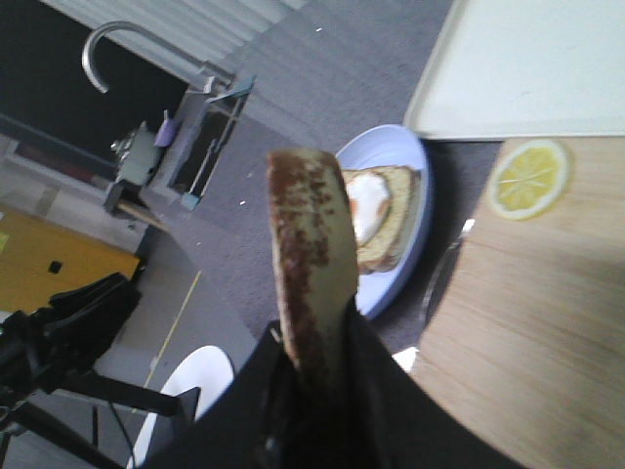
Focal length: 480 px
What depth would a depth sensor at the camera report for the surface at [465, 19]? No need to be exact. 20 in
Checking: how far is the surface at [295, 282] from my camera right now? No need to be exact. 4 in
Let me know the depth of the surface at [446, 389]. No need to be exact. 12 in
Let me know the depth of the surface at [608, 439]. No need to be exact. 9 in
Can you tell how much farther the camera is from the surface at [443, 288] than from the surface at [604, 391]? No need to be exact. 5 in
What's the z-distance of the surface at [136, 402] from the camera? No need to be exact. 43 in
